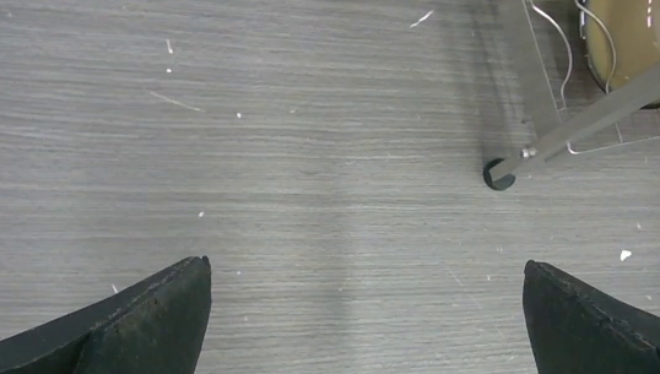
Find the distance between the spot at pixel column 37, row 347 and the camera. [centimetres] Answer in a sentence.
Measured from the camera, the spot at pixel column 37, row 347 is 9 cm away.
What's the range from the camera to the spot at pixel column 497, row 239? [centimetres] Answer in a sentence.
The spot at pixel column 497, row 239 lies at roughly 38 cm from the camera.
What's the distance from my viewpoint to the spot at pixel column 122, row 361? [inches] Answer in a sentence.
The spot at pixel column 122, row 361 has a depth from the camera of 4 in.
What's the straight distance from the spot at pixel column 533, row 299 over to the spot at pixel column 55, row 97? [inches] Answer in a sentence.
Between the spot at pixel column 533, row 299 and the spot at pixel column 55, row 97, the distance is 13 in.
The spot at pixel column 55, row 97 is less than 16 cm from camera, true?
Nope
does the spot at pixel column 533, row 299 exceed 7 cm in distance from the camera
Yep
